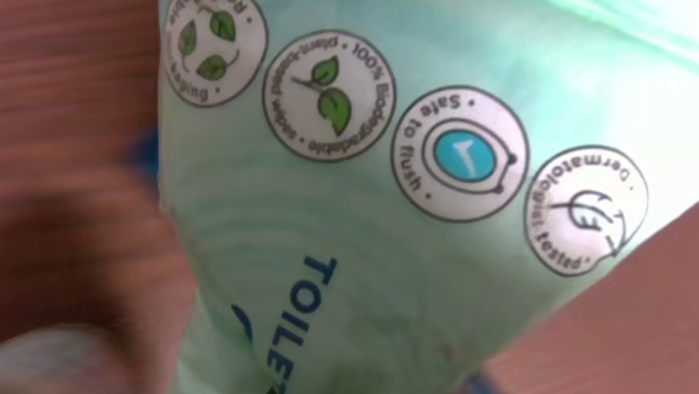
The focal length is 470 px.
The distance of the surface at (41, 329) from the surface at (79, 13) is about 11.9cm.
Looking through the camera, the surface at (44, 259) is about 17.2cm away.
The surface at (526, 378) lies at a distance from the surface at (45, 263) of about 20.2cm.
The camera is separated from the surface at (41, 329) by 17.1cm.
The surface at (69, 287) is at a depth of 17.3cm.
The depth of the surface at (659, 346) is 21.9cm.
